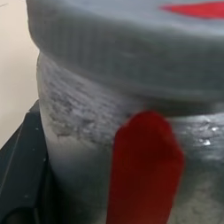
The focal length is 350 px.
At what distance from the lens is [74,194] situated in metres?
0.06

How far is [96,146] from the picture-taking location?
57 millimetres

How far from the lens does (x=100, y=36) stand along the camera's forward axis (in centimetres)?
5.3

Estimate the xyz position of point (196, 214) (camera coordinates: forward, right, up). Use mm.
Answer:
(58, 14, -17)

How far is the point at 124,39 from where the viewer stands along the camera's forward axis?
52 mm

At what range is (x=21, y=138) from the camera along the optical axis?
7.0 centimetres

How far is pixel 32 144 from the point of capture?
6.9cm

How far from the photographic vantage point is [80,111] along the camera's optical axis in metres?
0.06

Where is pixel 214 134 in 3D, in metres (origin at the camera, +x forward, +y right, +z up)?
(0.054, 0.016, -0.003)

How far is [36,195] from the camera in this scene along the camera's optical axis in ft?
0.20

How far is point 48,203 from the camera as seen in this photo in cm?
6.4

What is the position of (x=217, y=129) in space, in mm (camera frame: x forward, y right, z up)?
(54, 16, -3)
